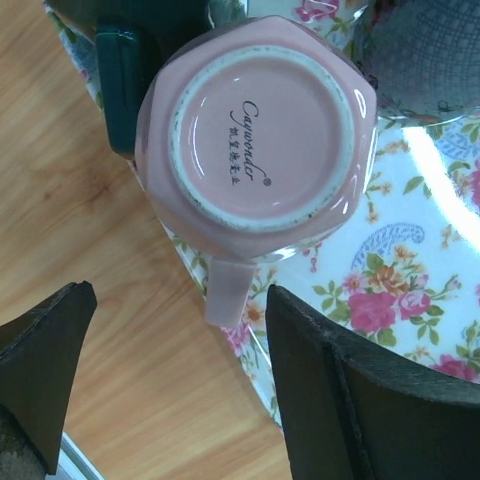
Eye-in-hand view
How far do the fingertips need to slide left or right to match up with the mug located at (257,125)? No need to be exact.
right 2 cm
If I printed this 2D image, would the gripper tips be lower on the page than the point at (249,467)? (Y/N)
N
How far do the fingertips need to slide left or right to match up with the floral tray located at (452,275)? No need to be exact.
right 14 cm
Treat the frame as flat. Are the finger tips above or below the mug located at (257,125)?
below
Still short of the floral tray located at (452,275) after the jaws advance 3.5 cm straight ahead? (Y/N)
Y
